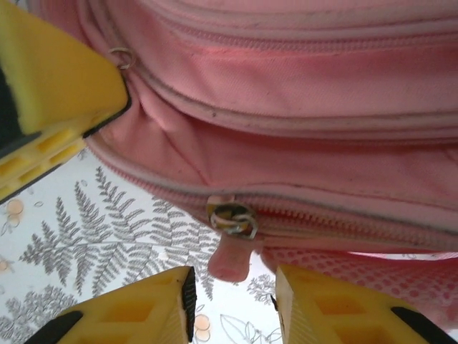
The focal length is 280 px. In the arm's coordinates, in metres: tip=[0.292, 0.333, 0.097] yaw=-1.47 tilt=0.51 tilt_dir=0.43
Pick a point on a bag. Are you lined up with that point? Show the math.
Bag: at (277, 102)
Spot straight below the gripper: (255, 234)
Offset right in the image ≈ 0.015 m
Offset up in the image ≈ 0.062 m
Image right, in the arm's axes = (cos(yaw), sin(yaw)) = (cos(-1.47), sin(-1.47)) = (0.101, -0.995)
Image up, in the arm's axes = (-sin(yaw), cos(yaw)) = (0.995, 0.101)
Move = offset right × image right + offset up × image up = 0.015 × (0.101, -0.995) + 0.062 × (0.995, 0.101) = (0.063, -0.009) m
Target = tip + move = (0.292, 0.333) + (0.063, -0.009) = (0.355, 0.324) m
Length of the move = √(0.063² + (-0.009)²) = 0.064 m
Lined up (within 0.02 m)? 0.064 ≥ 0.02, so no
